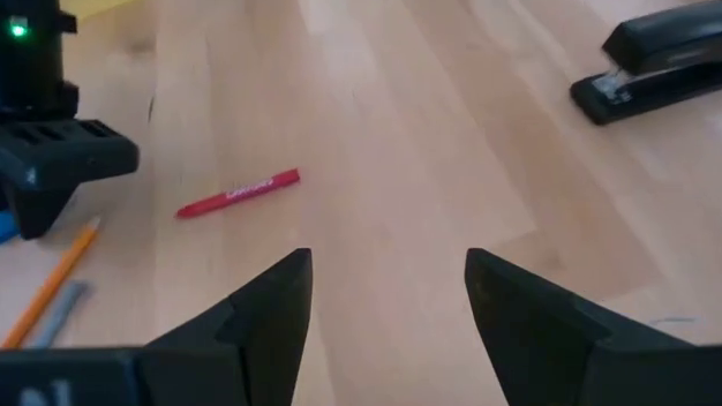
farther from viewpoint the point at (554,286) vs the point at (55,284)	The point at (55,284).
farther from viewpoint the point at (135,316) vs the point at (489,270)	The point at (135,316).
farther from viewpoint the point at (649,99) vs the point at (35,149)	The point at (649,99).
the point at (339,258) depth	0.228 m.
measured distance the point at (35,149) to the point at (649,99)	0.364 m.
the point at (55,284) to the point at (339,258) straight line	0.186 m.
